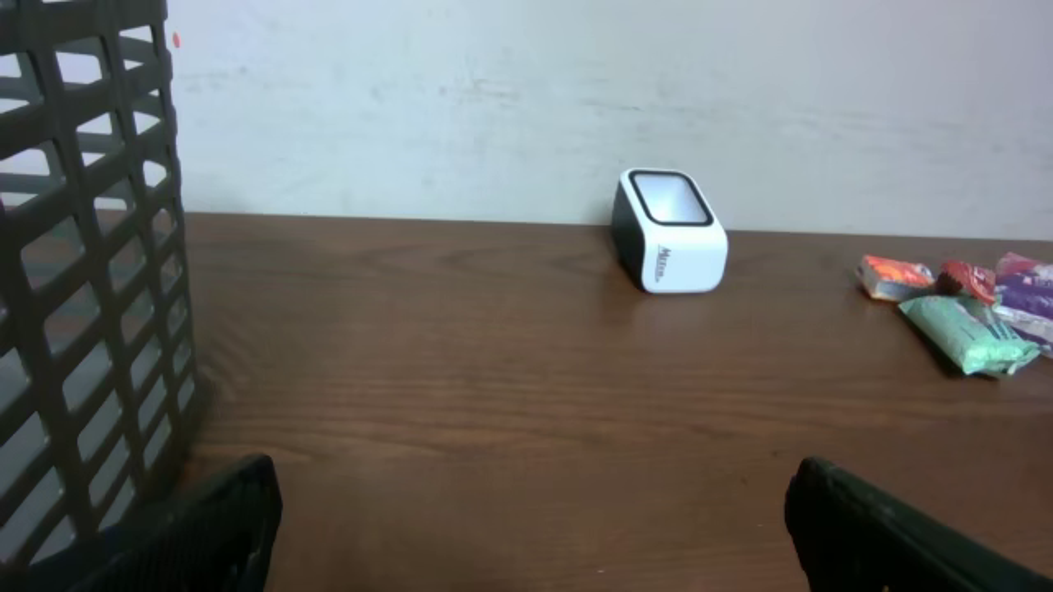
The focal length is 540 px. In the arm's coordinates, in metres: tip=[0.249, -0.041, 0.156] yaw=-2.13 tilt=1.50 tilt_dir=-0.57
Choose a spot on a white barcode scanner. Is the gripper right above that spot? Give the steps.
White barcode scanner: at (667, 231)
Where the gripper would land: below the image
Gap right in the image ≈ 0.141 m
Gap up in the image ≈ 0.399 m
Image right, in the arm's axes = (cos(yaw), sin(yaw)) = (cos(-2.13), sin(-2.13)) = (-0.531, -0.848)
Image up, in the arm's axes = (-sin(yaw), cos(yaw)) = (0.848, -0.531)
Move = gap right * image right + gap up * image up = 0.141 * (-0.531, -0.848) + 0.399 * (0.848, -0.531) = (0.263, -0.331) m
Target = tip + move = (0.249, -0.041) + (0.263, -0.331) = (0.512, -0.372) m
Length of the move = sqrt(0.263^2 + (-0.331)^2) = 0.423 m
Lined up (within 0.02 m)? 0.423 >= 0.02, so no
